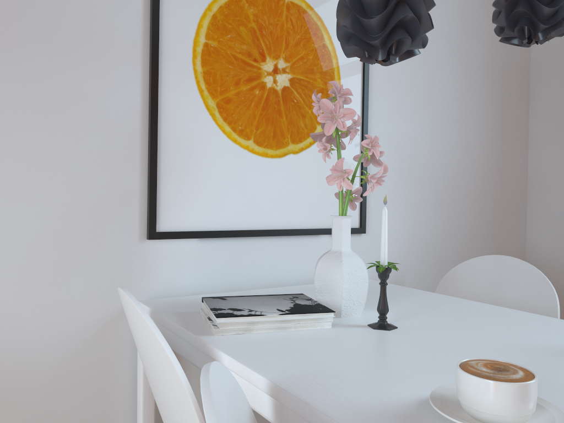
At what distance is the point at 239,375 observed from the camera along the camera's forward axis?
2.71 ft

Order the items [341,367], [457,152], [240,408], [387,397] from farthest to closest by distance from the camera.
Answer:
[457,152] > [341,367] > [387,397] > [240,408]

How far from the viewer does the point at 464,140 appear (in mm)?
2065

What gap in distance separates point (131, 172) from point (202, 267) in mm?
345

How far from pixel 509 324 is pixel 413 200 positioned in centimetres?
84

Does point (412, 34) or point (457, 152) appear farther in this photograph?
point (457, 152)

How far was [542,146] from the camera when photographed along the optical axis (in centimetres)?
226

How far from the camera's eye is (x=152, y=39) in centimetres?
133

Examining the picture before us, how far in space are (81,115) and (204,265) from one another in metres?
0.53

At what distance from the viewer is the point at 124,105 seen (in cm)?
131

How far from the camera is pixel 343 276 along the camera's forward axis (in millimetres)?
1141

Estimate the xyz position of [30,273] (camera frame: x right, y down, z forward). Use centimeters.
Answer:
(-58, 16, 119)

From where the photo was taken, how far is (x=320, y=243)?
1668 millimetres

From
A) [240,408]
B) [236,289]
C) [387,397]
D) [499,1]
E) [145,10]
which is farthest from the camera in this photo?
[236,289]

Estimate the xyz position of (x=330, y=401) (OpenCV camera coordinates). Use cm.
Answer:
(9, 27, 67)

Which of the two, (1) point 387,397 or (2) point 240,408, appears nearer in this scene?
(2) point 240,408

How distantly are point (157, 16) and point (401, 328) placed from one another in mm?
1021

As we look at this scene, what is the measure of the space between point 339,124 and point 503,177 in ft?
4.49

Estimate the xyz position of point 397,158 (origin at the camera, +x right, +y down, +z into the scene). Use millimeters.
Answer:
(495, -179, 1857)

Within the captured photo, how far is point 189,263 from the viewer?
1.42 metres

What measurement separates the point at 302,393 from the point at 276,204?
903 millimetres

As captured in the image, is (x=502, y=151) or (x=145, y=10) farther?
(x=502, y=151)

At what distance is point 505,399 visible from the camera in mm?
578
